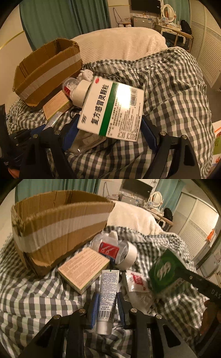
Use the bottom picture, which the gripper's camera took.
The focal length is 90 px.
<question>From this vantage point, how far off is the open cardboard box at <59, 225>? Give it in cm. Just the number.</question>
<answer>10</answer>
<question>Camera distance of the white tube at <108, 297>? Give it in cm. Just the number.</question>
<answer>11</answer>
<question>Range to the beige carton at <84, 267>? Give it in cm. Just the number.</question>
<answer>18</answer>
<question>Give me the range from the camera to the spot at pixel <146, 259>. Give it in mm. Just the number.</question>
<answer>274</answer>
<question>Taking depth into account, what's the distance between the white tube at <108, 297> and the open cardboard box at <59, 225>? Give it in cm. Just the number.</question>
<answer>13</answer>
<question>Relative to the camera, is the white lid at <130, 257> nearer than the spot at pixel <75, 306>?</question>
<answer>No</answer>
